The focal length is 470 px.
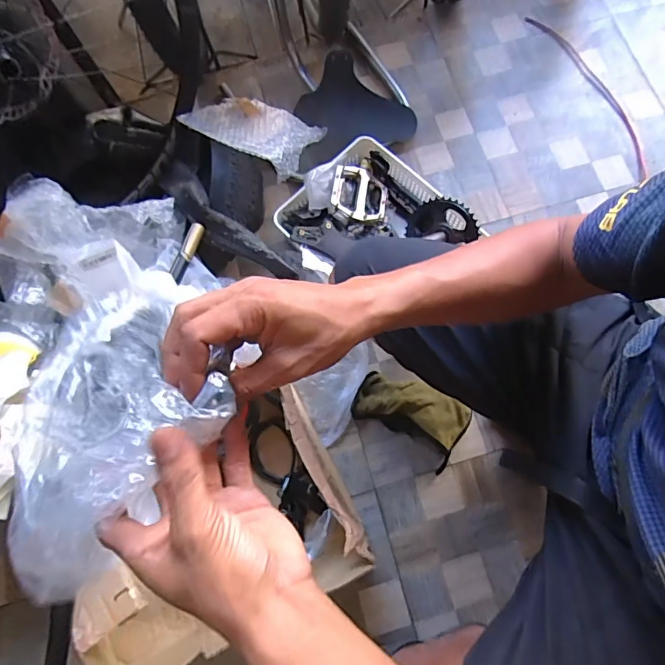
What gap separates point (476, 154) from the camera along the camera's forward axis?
90.8 cm

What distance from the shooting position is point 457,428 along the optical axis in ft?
2.540

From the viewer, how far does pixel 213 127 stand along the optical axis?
782mm

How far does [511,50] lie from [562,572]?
3.247ft

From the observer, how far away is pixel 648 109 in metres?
0.903

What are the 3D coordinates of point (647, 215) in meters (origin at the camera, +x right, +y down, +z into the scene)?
(0.214, -0.080, 0.302)

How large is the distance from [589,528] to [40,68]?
0.858m

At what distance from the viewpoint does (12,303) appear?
0.670 m

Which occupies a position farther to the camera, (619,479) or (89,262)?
(89,262)

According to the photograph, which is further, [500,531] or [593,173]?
[593,173]

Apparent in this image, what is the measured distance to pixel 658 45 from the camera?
941 mm

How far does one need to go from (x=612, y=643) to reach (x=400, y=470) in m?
0.417

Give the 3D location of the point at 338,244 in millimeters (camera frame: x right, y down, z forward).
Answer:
(12, -157, 817)

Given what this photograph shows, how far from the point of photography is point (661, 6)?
95.6cm

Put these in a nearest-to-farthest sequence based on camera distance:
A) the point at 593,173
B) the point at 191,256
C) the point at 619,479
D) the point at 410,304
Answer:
the point at 410,304 < the point at 619,479 < the point at 191,256 < the point at 593,173

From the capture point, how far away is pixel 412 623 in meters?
0.734

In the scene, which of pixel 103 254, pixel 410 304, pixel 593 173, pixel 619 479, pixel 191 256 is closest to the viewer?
pixel 410 304

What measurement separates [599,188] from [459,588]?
759 millimetres

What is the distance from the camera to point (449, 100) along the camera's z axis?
3.100ft

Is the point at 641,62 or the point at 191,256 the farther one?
the point at 641,62

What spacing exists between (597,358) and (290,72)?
2.681ft

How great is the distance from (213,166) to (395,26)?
553 millimetres

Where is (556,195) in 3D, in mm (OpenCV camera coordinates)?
(437, -266, 872)
